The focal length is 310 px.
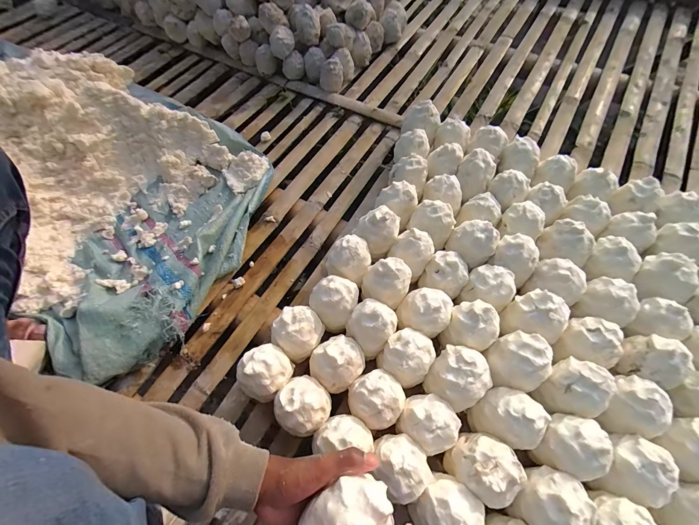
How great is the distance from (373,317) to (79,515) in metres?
0.39

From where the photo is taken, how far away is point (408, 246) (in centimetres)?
55.8

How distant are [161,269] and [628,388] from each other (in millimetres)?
827

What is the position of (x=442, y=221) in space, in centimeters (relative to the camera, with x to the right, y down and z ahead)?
(17.3, -7.7, 57.5)

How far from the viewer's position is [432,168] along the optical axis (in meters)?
0.69

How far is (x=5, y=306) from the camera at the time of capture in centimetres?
34.1

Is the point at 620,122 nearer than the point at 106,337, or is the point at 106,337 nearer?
the point at 106,337

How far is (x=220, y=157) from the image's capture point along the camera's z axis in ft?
2.53

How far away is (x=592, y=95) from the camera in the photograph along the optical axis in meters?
0.87

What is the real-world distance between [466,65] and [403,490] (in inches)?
43.19

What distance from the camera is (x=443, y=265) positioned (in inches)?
21.46

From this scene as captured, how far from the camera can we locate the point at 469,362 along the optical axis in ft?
1.49

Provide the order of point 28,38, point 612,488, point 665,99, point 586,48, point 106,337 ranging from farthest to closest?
1. point 28,38
2. point 586,48
3. point 665,99
4. point 106,337
5. point 612,488

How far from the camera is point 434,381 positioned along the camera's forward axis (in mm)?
482

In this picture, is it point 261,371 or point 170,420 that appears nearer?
point 170,420

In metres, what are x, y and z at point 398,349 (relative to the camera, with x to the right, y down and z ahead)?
(0.077, 0.135, 0.481)

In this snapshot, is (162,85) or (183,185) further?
(162,85)

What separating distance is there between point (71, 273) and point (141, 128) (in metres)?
0.37

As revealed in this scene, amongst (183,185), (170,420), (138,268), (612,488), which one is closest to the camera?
(170,420)

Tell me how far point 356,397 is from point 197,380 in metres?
0.31

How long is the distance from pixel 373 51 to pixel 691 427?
1.11 m

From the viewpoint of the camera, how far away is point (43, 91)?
65.0cm

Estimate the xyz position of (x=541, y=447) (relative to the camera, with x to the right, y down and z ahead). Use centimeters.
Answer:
(27.1, 26.2, 43.6)
